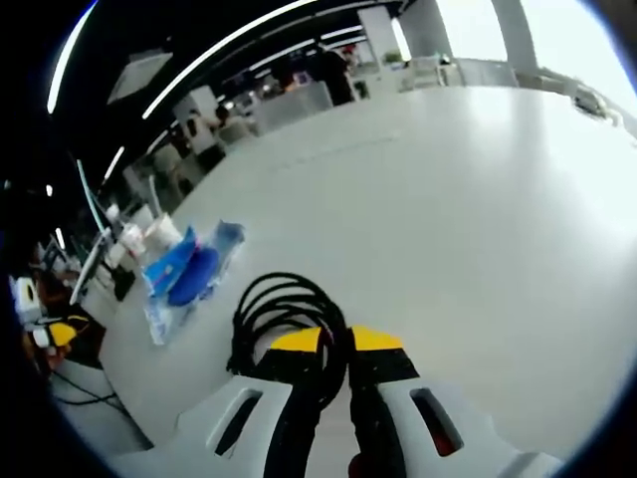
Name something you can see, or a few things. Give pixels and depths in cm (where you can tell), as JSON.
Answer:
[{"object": "tabletop", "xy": [478, 199], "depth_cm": 19.4}, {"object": "blue packet", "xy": [189, 269], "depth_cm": 27.1}, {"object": "black cable", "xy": [284, 309]}]

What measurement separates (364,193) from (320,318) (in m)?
0.177

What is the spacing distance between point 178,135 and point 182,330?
14.113ft

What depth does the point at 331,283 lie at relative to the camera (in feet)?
0.626

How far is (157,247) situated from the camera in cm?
30.8

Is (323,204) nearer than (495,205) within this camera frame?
No

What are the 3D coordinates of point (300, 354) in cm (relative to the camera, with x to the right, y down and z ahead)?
(-1.2, 5.0, 7.8)

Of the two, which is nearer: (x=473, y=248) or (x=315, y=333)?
(x=315, y=333)

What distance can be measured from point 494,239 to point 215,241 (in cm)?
36.9

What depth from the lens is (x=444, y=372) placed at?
10.2 centimetres

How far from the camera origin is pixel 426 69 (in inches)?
81.41

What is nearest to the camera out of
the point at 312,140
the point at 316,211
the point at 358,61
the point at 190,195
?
the point at 316,211

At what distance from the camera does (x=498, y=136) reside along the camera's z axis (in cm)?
27.0

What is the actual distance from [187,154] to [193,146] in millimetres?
623

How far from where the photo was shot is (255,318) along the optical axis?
0.171 metres

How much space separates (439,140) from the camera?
12.52 inches

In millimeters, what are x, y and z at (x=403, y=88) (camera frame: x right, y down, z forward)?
(1148, -2217, 2513)

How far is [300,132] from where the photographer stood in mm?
665
